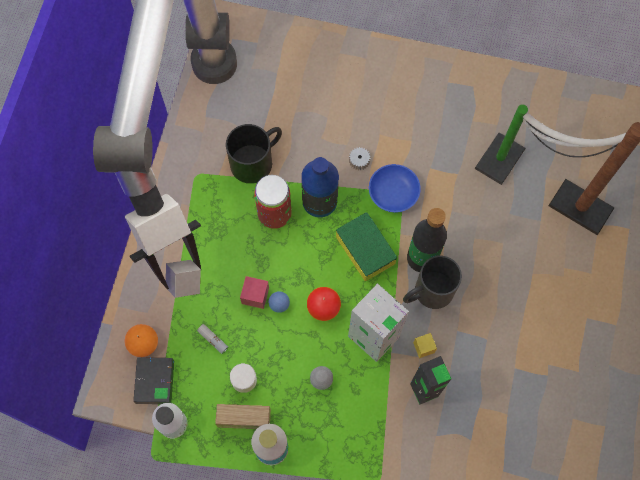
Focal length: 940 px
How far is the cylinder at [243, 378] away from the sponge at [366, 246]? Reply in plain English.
approx 0.34 metres

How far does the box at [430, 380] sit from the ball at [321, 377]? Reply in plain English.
I'd say 0.23 metres.

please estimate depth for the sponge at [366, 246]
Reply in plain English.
It's roughly 1.78 metres from the lens.

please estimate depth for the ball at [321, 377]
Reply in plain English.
About 1.69 metres.

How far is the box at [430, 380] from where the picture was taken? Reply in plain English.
Roughly 1.55 metres.

